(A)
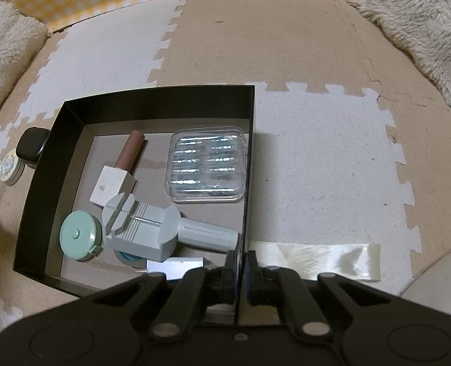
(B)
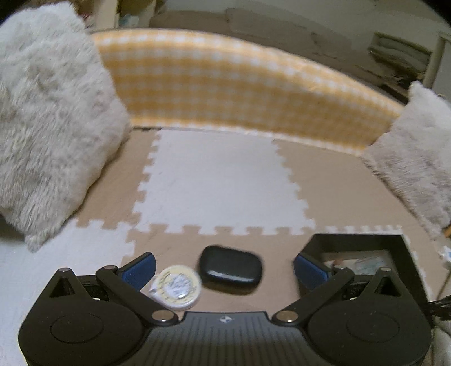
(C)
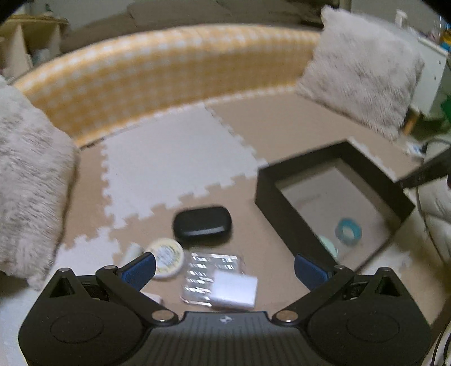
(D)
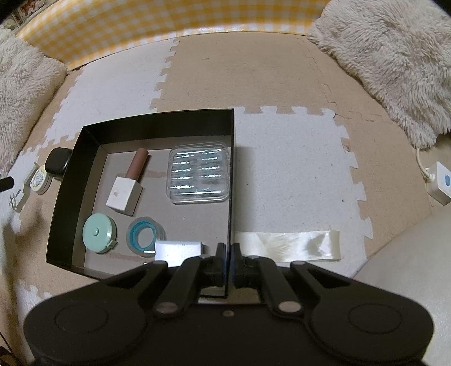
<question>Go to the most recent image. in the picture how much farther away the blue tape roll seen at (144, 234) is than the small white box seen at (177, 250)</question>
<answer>Roughly 3.1 centimetres</answer>
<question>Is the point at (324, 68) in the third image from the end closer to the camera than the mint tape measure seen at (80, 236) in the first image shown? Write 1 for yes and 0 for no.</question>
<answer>0</answer>
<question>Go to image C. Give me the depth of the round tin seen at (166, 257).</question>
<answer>Roughly 25.2 centimetres</answer>
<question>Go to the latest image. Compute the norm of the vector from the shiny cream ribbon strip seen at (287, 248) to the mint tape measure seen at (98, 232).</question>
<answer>Roughly 22.2 centimetres</answer>
